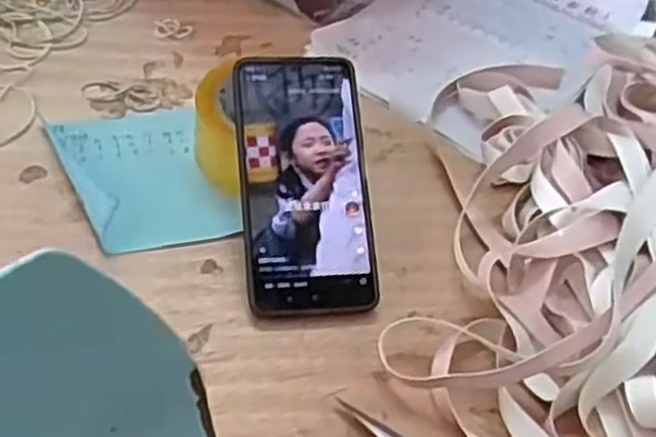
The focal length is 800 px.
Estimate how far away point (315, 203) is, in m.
0.487
